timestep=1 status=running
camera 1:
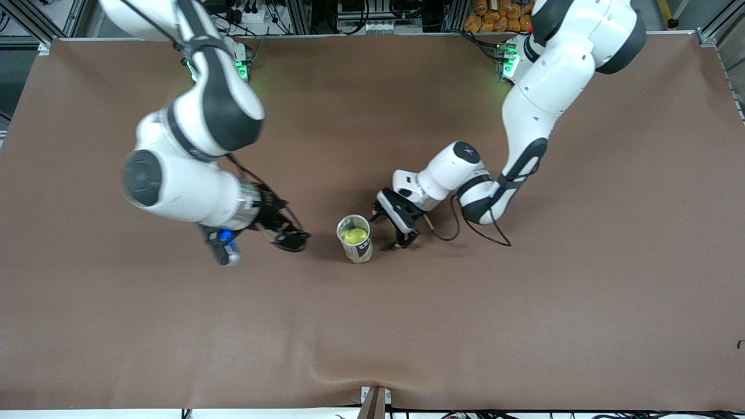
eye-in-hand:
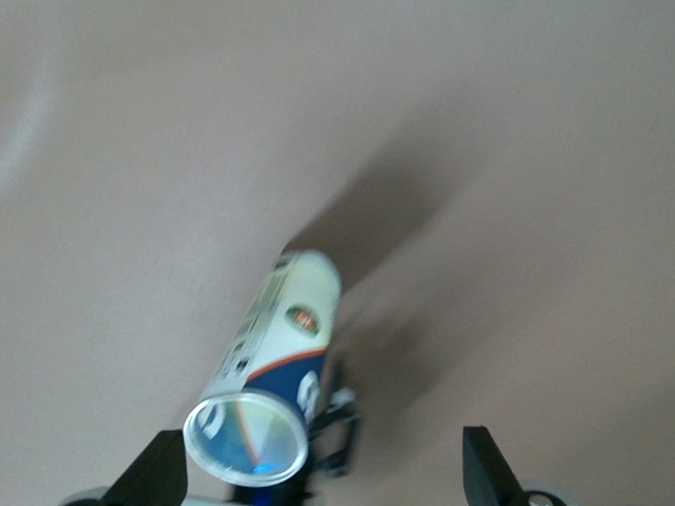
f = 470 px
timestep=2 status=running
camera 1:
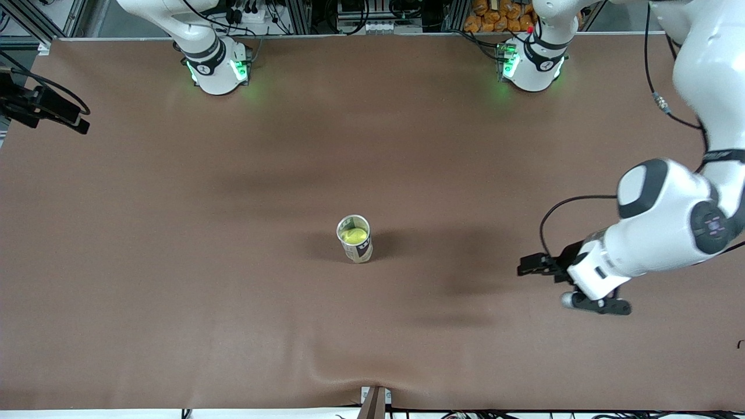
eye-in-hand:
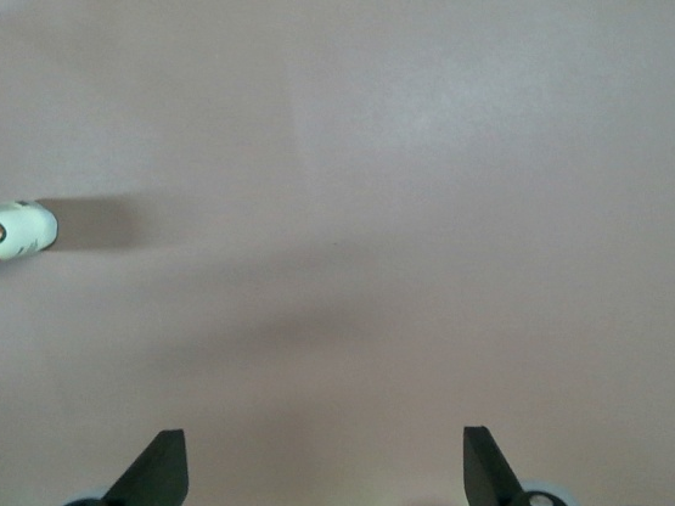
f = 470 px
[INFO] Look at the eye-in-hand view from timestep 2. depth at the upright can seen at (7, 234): 58.8 centimeters
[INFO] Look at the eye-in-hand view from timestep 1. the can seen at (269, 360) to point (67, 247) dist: 30.1 centimeters
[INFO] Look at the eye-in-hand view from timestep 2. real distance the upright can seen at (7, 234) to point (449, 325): 58.3 centimeters
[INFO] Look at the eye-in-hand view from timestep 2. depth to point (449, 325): 66.7 centimeters
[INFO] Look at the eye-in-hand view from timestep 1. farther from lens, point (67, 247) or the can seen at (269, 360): Point (67, 247)
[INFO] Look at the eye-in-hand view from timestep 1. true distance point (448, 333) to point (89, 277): 37.6 centimeters
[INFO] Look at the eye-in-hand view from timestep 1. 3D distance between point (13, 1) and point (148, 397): 41.0 centimeters
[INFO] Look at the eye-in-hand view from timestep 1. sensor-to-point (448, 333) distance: 48.1 centimeters
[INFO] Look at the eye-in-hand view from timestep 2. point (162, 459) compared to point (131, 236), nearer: Point (162, 459)
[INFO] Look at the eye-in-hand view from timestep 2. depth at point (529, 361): 66.7 centimeters
